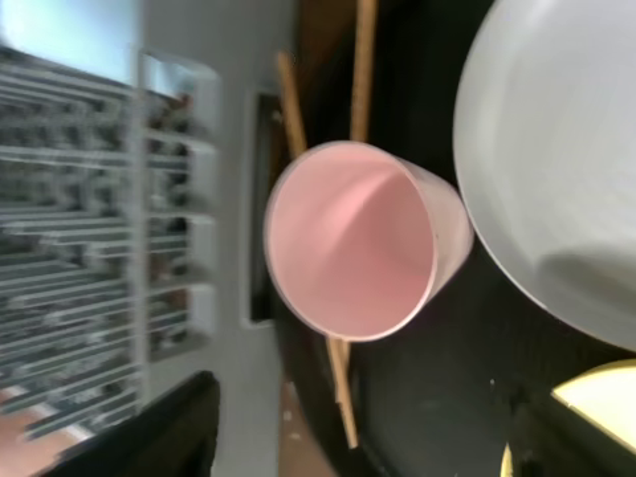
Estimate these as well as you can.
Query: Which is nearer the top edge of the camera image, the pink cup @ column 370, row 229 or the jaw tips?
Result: The pink cup @ column 370, row 229.
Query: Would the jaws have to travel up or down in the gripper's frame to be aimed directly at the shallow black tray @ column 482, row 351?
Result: Down.
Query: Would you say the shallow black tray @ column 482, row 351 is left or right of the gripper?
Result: Right.
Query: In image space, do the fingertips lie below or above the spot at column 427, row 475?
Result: Above.
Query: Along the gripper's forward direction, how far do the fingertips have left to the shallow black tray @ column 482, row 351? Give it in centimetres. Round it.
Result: 11 cm.
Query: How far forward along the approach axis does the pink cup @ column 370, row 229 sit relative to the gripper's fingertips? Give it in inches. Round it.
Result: 5 in.
